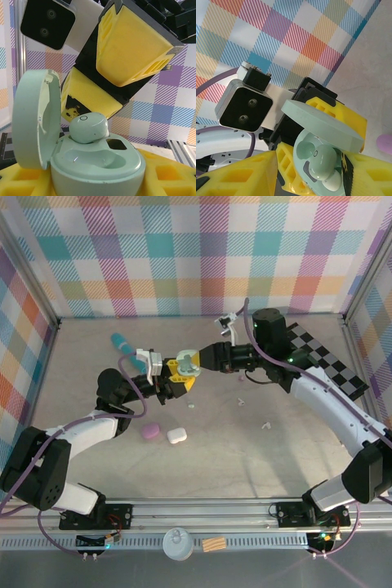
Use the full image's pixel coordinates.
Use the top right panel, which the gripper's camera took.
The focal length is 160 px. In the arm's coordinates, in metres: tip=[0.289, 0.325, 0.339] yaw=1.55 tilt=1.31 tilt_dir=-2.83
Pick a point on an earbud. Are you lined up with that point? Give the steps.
Earbud: at (326, 162)
Where the gripper would land, going straight down: (320, 162)
Offset right in the image ≈ 0.003 m
Offset up in the image ≈ -0.001 m
Image right, in the arm's axes = (cos(yaw), sin(yaw)) = (cos(1.55), sin(1.55)) = (0.021, 1.000)
Image up, in the arm's axes = (-sin(yaw), cos(yaw)) = (-1.000, 0.021)
Move = offset right · image right + offset up · image up = 0.003 · (0.021, 1.000) + (-0.001) · (-1.000, 0.021) = (0.001, 0.003) m
Goal = tip + move = (0.289, 0.325) + (0.001, 0.003) = (0.290, 0.328) m
Distance to move = √(0.001² + 0.003²) = 0.003 m
Lined up (within 0.02 m)? 0.003 < 0.02, so yes
